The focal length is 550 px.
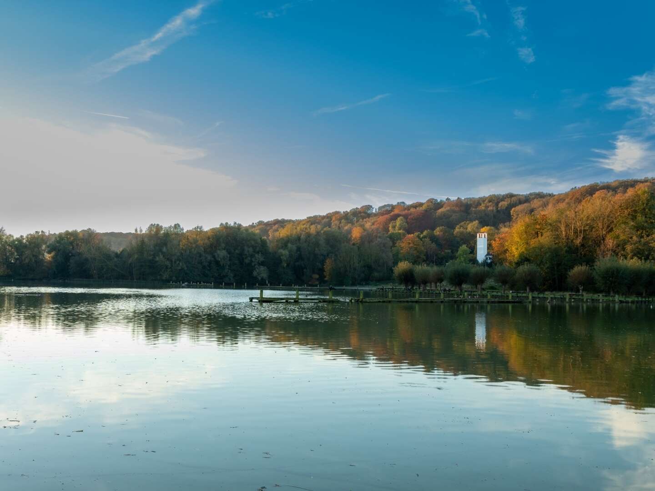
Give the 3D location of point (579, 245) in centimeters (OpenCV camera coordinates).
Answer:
(3012, 3, 6562)

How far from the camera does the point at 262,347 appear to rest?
1981 cm

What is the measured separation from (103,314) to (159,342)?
46.3 ft

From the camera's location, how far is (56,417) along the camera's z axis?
33.3ft

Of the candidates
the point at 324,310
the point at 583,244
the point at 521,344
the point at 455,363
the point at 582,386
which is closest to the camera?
the point at 582,386

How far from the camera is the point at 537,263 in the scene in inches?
2522

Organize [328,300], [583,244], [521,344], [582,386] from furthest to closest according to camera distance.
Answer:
[583,244] → [328,300] → [521,344] → [582,386]

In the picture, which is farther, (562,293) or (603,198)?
(603,198)

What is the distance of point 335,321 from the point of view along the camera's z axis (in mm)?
31719

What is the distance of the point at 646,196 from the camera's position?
63.4 metres

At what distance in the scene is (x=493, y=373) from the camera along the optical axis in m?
15.2

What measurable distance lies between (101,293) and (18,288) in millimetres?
20582

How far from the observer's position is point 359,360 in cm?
1708

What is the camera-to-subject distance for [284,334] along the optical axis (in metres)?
24.2

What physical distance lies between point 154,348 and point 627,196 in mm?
63816

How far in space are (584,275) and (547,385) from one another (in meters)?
49.0

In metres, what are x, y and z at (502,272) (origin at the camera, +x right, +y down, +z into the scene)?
(19.37, 3.00, 60.88)

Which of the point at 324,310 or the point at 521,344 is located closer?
the point at 521,344

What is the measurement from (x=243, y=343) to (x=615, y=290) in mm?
47092

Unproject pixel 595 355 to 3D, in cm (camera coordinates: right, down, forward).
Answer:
(919, 376, 1883)

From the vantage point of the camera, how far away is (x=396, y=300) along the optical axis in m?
49.8

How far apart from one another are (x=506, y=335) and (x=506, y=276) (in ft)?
124

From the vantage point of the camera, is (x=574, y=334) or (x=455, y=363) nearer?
(x=455, y=363)
